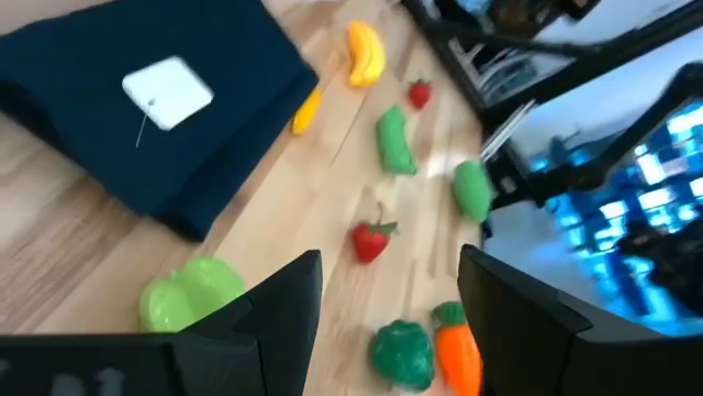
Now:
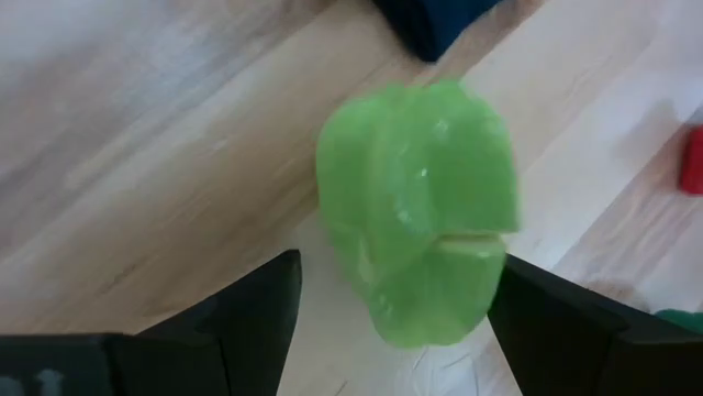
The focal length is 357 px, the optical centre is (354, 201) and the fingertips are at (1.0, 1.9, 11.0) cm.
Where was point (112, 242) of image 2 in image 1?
out of view
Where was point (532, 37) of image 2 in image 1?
[253, 213]
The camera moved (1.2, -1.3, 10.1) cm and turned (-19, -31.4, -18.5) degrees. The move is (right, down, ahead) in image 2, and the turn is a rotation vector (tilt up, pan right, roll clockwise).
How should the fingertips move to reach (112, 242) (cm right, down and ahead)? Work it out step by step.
Match in image 1: out of view, so can't triangulate
Depth by eye ≈ 9.5 cm
Right of the camera = (x - centre x) × depth / focal length = (112 - 354) × 9.5 / 357 = -6.4 cm
Down from the camera = (y - centre y) × depth / focal length = (242 - 201) × 9.5 / 357 = 1.1 cm
Offset = (right, down, depth) - fingertips = (-6.4, 1.1, 9.5) - (1.0, 1.9, 11.0) = (-7.4, -0.8, -1.5) cm
Between the fingers? no
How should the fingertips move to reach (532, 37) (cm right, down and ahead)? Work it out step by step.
Match in image 1: (253, 213)
Lens distortion: small
Without the rotation = (253, 213) rotated by (19, 31.4, 18.5) degrees = (474, 89)
Parallax in x = 474 - 532 = -58 px
Pixels from centre = 474 - 354 = 120 px
Depth = (focal length × move right - pixels from centre × move ahead) / parallax = (357 × 1.2 - 120 × 10.1) / (-58) = (428.4 - 1212) / (-58) = -783.6 / (-58) = 13.5 cm
Right of the camera = (x - centre x) × depth / focal length = (532 - 354) × 13.5 / 357 = 6.7 cm
Down from the camera = (y - centre y) × depth / focal length = (37 - 201) × 13.5 / 357 = -6.2 cm
Offset = (right, down, depth) - fingertips = (6.7, -6.2, 13.5) - (1.0, 1.9, 11.0) = (5.7, -8.1, 2.5) cm
Between the fingers? no
